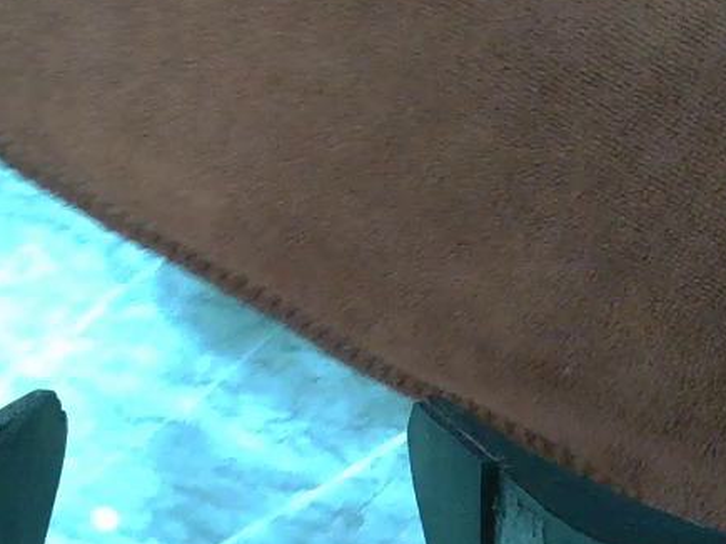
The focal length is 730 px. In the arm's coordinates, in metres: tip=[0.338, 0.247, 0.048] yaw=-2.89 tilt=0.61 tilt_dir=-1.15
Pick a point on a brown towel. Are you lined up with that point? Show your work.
Brown towel: pixel (553, 152)
Going straight down, the gripper lands at: (260, 353)
Offset right in the image ≈ 0.068 m
Offset up in the image ≈ 0.050 m
Image right, in the arm's axes = (cos(yaw), sin(yaw)) = (cos(-2.89), sin(-2.89)) = (-0.969, -0.249)
Image up, in the arm's axes = (-sin(yaw), cos(yaw)) = (0.249, -0.969)
Move = offset right · image right + offset up · image up = 0.068 · (-0.969, -0.249) + 0.050 · (0.249, -0.969) = (-0.053, -0.065) m
Target = tip + move = (0.338, 0.247) + (-0.053, -0.065) = (0.285, 0.182) m
Length of the move = √((-0.053)² + (-0.065)²) = 0.084 m
Lined up (within 0.02 m)? 0.084 ≥ 0.02, so no
